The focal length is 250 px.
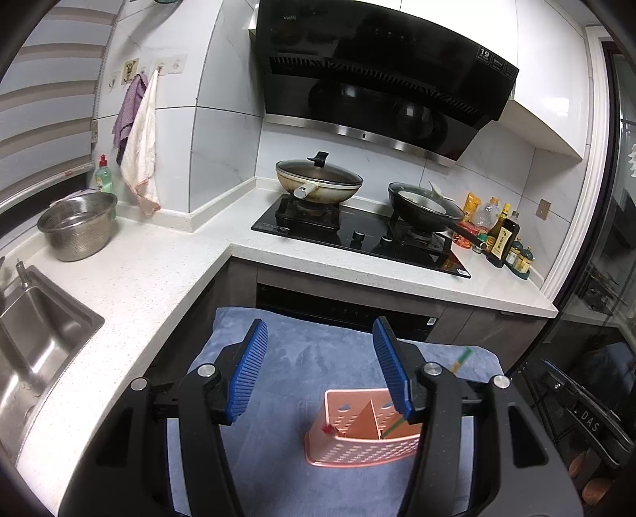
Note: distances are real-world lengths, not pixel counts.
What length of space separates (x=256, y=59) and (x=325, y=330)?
3.095 feet

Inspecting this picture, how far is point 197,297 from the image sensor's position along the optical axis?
20.43 inches

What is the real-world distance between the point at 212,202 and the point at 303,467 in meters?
0.758

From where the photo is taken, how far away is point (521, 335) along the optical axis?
743mm

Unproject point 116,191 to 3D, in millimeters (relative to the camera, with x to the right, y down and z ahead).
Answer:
(-683, -223, 591)

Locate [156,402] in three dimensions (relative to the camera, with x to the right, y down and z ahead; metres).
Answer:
(-0.056, 0.050, 0.060)

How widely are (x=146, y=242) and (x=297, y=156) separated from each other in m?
0.776

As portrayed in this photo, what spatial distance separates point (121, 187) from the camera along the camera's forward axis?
58.2cm

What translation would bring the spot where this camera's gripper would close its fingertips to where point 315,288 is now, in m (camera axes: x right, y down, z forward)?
(-0.009, 0.050, 0.561)

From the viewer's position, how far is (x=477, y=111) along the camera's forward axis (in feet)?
2.083

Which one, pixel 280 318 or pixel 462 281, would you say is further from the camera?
pixel 462 281

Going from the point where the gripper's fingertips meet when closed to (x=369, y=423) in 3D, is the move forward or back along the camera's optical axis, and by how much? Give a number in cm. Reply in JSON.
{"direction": "forward", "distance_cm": 11.4}

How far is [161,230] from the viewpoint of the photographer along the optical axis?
61.3 centimetres

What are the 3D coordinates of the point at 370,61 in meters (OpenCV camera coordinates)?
(0.165, -0.632, 0.583)

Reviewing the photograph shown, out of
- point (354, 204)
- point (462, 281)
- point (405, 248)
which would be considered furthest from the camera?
point (354, 204)

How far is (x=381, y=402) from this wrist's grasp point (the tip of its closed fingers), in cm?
21.1

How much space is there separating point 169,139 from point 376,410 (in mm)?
750

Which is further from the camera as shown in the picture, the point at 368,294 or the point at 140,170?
the point at 368,294

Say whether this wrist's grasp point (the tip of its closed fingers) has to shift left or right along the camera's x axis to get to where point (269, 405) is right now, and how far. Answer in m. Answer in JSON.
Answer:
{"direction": "left", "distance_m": 0.079}

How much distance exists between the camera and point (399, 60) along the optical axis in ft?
1.816

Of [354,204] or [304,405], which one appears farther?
[354,204]

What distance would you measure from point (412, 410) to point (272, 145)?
1174mm

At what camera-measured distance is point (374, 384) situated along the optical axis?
0.403m

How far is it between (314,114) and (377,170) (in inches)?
15.22

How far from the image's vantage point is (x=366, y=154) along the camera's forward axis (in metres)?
1.037

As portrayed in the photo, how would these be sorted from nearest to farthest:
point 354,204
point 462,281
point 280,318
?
point 280,318, point 462,281, point 354,204

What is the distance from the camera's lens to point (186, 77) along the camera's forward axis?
43.2cm
